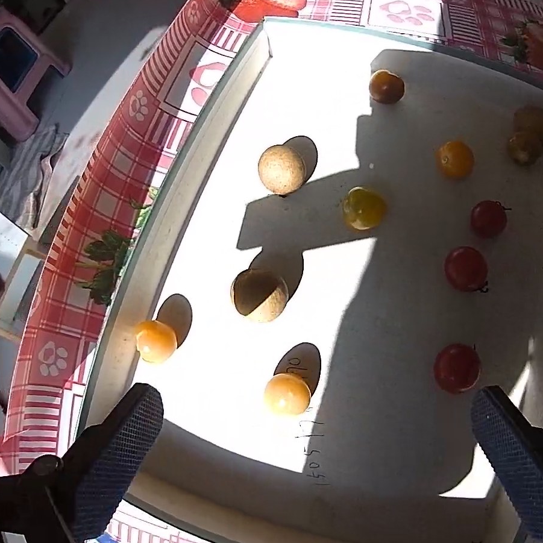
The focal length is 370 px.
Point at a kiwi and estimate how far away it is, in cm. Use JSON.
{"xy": [279, 163], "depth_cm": 18.2}
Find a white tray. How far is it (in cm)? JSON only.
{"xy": [376, 487], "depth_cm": 15.5}
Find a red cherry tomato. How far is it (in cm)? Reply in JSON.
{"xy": [457, 367], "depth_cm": 15.4}
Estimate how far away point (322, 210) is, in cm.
19.6
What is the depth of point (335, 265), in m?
0.187
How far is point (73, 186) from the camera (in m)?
0.891
